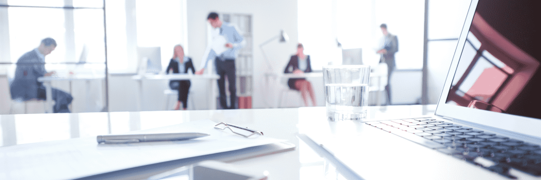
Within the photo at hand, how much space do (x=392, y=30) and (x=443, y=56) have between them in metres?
0.96

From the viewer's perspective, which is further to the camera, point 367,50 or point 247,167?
point 367,50

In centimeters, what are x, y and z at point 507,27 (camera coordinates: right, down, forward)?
(32, -8, 44)

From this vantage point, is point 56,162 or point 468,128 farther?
point 468,128

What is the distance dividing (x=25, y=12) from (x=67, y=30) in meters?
0.44

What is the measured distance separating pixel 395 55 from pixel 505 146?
15.3ft

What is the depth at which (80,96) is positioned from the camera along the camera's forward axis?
14.3 feet

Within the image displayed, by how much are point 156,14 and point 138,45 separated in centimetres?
51

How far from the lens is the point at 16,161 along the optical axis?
31cm

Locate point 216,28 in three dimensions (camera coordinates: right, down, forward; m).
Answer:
(-0.62, -0.72, 3.85)

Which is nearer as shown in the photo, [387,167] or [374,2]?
[387,167]

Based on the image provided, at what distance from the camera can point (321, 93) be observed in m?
5.60

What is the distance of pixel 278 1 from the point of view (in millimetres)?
5341

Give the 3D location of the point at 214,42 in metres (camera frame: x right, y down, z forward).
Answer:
(-0.64, -0.55, 3.81)

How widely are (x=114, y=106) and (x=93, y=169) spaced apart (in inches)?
192

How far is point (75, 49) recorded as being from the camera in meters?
3.83

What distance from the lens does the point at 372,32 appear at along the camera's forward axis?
17.8ft

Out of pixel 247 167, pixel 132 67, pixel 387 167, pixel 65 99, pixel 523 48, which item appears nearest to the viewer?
pixel 387 167

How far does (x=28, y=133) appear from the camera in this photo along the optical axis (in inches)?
20.7

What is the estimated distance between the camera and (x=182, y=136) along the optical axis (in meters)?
0.38

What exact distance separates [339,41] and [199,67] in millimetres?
2274

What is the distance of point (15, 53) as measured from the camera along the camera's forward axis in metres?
3.61

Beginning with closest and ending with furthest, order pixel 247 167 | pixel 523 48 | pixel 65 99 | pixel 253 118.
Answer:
1. pixel 247 167
2. pixel 523 48
3. pixel 253 118
4. pixel 65 99
